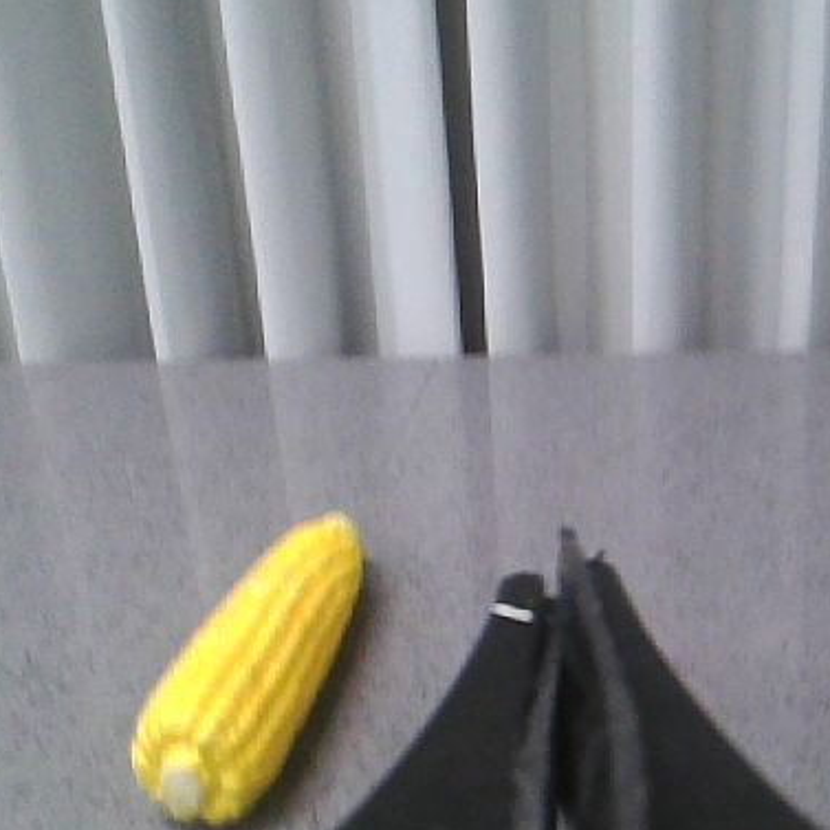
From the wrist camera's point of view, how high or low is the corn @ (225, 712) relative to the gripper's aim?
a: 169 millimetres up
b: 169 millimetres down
b: 169 millimetres down
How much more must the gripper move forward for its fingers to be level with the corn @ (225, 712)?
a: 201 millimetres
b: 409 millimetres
a: 201 millimetres
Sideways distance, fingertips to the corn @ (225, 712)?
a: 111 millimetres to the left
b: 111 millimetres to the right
a: 111 millimetres to the left
